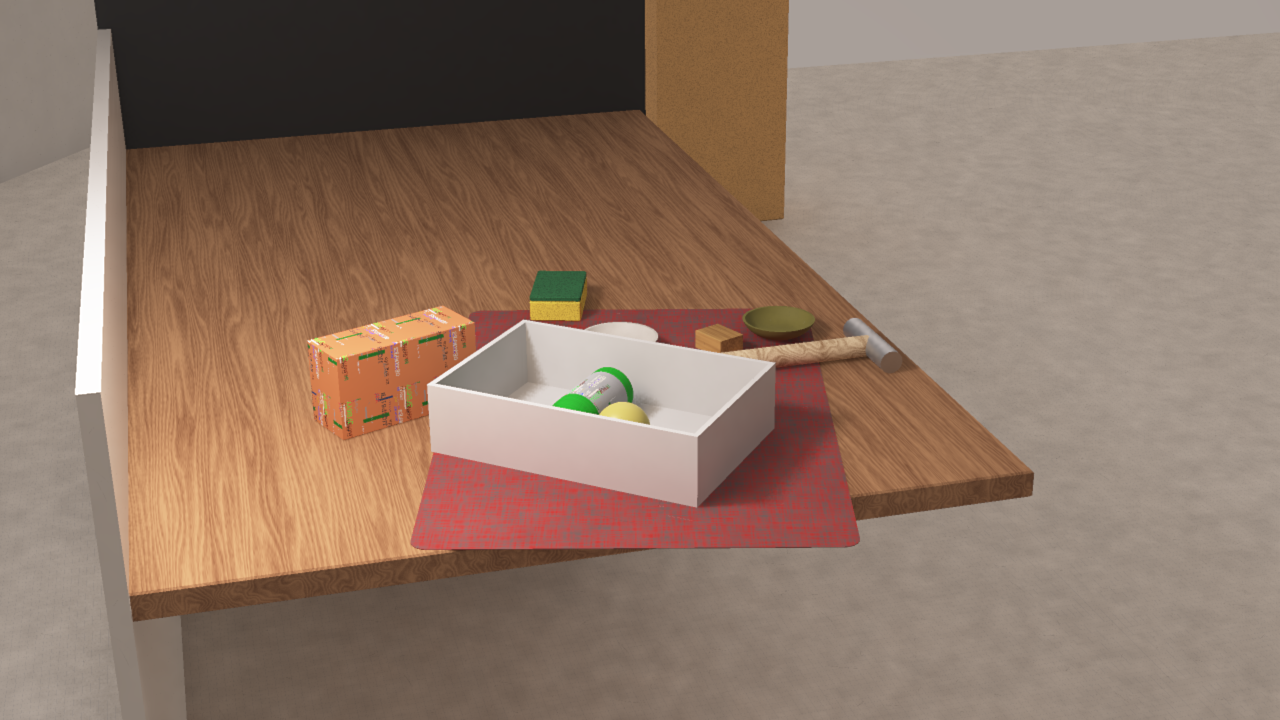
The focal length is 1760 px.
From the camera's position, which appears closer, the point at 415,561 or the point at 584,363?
the point at 415,561

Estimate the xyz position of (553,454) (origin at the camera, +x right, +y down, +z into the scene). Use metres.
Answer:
(-0.086, 0.094, 1.746)

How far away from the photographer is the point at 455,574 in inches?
64.19

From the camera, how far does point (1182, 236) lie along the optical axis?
15.809 feet

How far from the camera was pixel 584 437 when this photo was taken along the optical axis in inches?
67.79

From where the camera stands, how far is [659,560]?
10.399ft

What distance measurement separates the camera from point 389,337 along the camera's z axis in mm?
1859

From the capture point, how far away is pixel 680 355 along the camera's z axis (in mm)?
1871

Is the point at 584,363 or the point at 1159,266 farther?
the point at 1159,266

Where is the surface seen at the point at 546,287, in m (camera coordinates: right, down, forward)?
(-0.115, -0.089, 2.171)

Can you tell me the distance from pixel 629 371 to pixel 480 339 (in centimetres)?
26.5

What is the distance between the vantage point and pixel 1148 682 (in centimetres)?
278.9

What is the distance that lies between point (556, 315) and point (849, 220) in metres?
2.932

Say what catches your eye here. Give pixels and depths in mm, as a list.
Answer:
- block [718,339]: 2035 mm
- box [384,369]: 1845 mm

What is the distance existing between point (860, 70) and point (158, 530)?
209.08 inches

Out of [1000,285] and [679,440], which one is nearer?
[679,440]

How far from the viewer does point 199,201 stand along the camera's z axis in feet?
8.604

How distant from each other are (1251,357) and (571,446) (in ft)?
8.916
